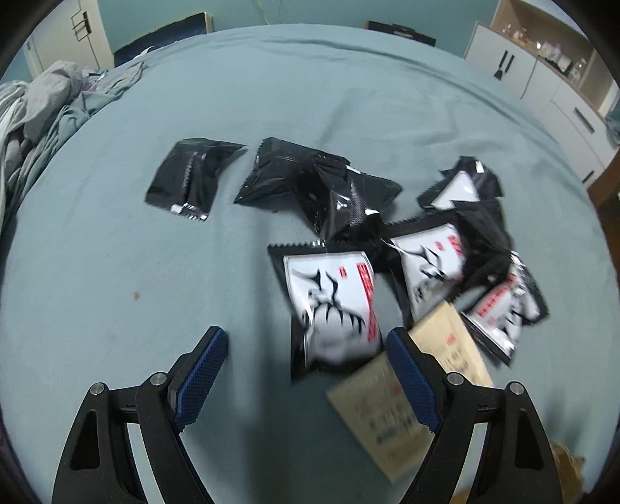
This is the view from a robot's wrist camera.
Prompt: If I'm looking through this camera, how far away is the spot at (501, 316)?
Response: about 12 centimeters

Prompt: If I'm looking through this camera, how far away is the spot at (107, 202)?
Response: about 15 centimeters

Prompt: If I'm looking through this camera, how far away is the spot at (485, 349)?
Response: about 12 centimeters

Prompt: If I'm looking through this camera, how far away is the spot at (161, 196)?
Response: about 15 centimeters

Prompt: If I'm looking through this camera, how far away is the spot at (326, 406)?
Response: about 11 centimeters

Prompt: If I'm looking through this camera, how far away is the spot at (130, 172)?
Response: about 16 centimeters

